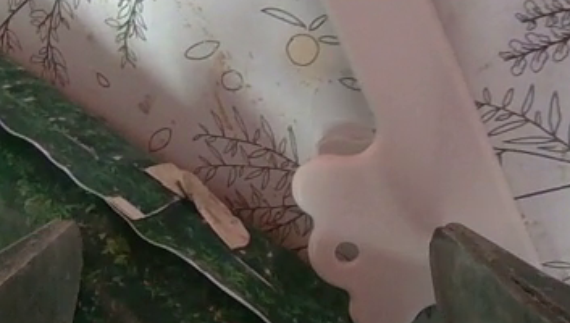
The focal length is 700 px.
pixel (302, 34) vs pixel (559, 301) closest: pixel (559, 301)
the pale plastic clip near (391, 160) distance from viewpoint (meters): 0.159
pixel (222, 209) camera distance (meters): 0.180
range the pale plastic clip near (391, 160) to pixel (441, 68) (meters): 0.023
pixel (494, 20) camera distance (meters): 0.147
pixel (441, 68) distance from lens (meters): 0.152
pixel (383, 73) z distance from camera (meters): 0.157
